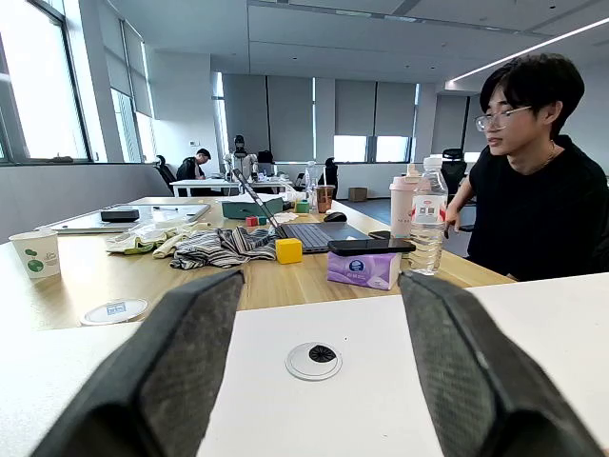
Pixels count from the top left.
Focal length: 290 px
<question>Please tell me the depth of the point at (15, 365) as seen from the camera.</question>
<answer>~0.301 m</answer>
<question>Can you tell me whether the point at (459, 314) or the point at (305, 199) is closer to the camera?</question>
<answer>the point at (459, 314)</answer>
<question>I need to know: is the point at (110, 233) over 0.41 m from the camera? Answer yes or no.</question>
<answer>yes</answer>
